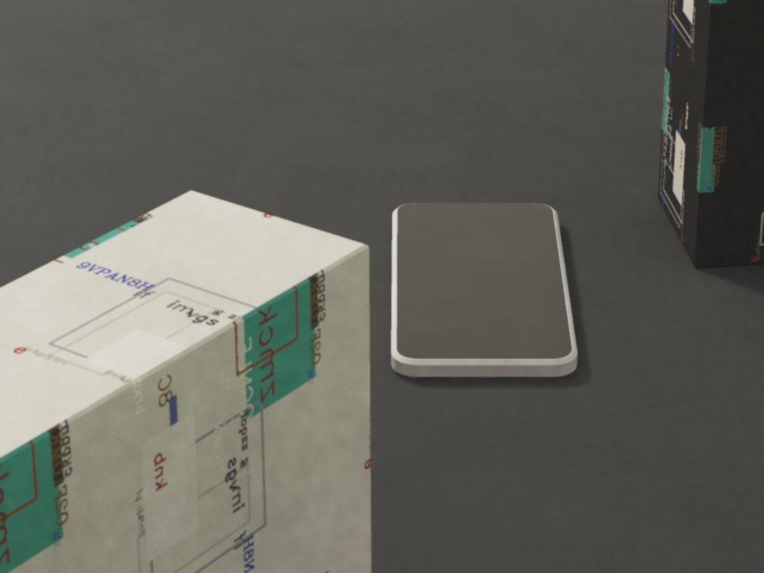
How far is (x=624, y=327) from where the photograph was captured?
90.6cm

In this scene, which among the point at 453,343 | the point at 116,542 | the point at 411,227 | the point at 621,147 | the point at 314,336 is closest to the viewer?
the point at 116,542

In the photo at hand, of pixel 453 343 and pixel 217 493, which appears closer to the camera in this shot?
pixel 217 493

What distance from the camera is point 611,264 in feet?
3.14

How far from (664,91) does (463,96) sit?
0.16 meters

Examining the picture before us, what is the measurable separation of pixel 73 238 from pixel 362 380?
0.39 metres

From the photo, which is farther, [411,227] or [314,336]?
[411,227]

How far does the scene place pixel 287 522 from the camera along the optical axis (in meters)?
0.61

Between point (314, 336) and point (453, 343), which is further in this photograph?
point (453, 343)

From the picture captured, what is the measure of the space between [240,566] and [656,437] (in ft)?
0.89

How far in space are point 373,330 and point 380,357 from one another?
2.3 cm

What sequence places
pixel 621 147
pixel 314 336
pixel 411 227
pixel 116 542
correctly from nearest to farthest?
pixel 116 542
pixel 314 336
pixel 411 227
pixel 621 147

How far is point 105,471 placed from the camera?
0.54 metres

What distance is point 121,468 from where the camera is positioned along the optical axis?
1.782 ft

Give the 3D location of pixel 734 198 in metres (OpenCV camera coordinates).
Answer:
(0.142, -0.035, 0.940)

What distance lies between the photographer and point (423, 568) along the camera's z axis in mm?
754

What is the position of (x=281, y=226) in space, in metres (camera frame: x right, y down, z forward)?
(-0.026, -0.016, 0.614)

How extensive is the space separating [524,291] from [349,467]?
0.989ft

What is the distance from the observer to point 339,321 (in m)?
0.60

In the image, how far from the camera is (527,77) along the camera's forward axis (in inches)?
45.14

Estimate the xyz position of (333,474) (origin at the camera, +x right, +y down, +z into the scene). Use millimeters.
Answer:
(-13, 50, 619)

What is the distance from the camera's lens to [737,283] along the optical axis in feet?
3.09

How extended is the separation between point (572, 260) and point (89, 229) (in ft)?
0.67
